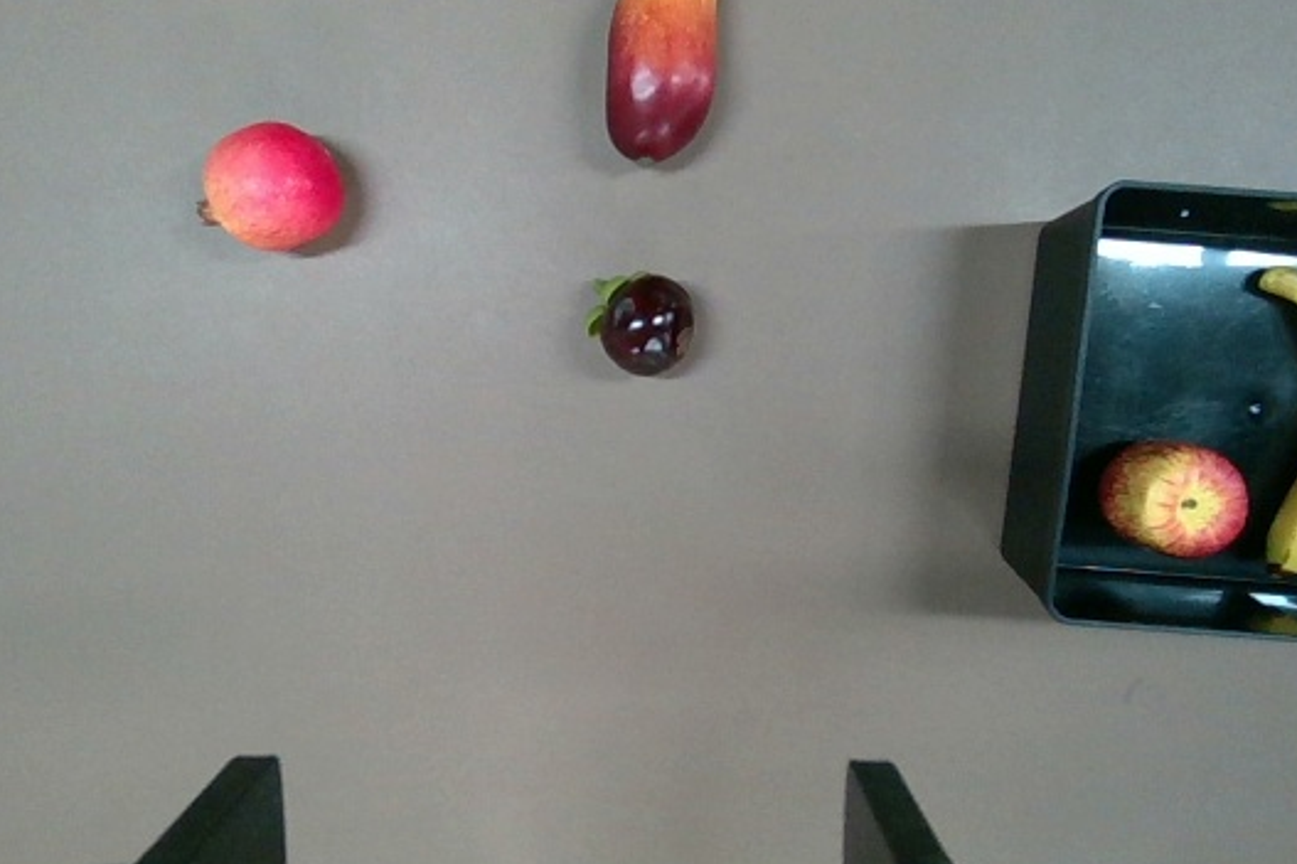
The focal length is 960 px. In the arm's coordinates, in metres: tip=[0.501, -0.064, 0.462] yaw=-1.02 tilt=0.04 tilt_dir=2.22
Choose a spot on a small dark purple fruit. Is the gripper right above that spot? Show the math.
Small dark purple fruit: at (641, 321)
Spot straight below the gripper: (639, 476)
Offset right in the image ≈ 0.005 m
Offset up in the image ≈ 0.100 m
Image right, in the arm's axes = (cos(yaw), sin(yaw)) = (cos(-1.02), sin(-1.02)) = (0.523, -0.852)
Image up, in the arm's axes = (-sin(yaw), cos(yaw)) = (0.852, 0.523)
Move = offset right × image right + offset up × image up = 0.005 × (0.523, -0.852) + 0.100 × (0.852, 0.523) = (0.088, 0.048) m
Goal = tip + move = (0.501, -0.064) + (0.088, 0.048) = (0.589, -0.016) m
Length of the move = √(0.088² + 0.048²) = 0.100 m
Lined up (within 0.02 m)? 0.100 ≥ 0.02, so no
